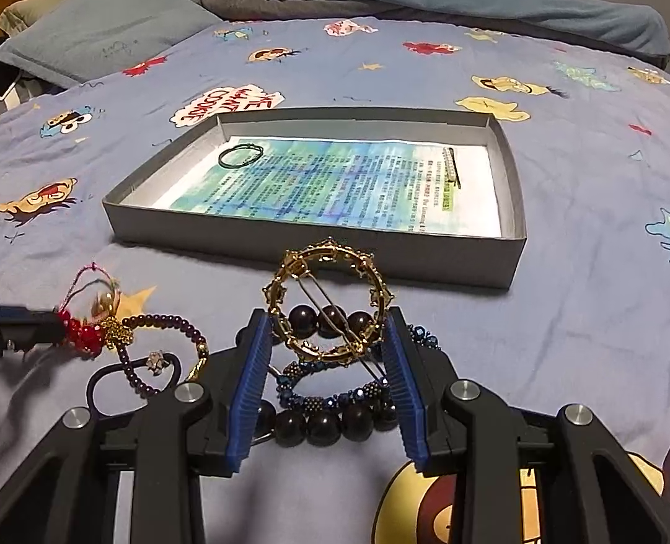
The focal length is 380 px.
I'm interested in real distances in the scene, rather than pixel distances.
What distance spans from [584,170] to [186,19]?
122.2cm

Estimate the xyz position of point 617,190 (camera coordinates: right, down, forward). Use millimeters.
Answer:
(257, -65, 270)

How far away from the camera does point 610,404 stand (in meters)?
0.14

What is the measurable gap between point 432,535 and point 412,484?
25mm

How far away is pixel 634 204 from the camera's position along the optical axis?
9.98 inches

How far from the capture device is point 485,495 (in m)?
0.05

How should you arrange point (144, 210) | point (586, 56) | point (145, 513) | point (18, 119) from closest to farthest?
point (145, 513) → point (144, 210) → point (18, 119) → point (586, 56)

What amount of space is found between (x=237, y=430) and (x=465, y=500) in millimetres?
48

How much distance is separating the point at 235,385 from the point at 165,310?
0.496 ft

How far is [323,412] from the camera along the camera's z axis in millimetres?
158

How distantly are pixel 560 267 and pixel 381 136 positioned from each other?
215 mm

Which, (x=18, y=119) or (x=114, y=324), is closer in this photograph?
(x=114, y=324)

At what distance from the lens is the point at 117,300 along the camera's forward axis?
0.732ft

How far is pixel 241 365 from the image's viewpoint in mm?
93

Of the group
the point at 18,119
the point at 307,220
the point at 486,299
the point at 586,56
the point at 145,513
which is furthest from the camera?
the point at 586,56

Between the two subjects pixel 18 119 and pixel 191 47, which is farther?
pixel 191 47

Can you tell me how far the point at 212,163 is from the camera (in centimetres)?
35.6

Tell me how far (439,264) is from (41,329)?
0.758 ft

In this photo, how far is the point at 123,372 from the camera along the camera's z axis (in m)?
0.19

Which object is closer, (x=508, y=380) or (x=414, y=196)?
(x=508, y=380)

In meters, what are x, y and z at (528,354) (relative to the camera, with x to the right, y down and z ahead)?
(0.095, 0.043, 0.169)

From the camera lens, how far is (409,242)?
0.20 m

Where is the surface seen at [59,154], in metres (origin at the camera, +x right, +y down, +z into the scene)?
(-0.394, -0.156, 0.420)
